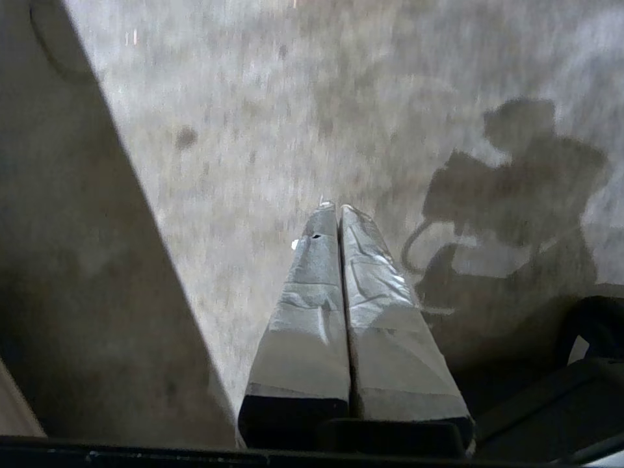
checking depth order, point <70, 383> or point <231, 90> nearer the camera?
point <231, 90>
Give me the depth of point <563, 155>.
about 459 mm
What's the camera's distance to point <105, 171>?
about 471 mm
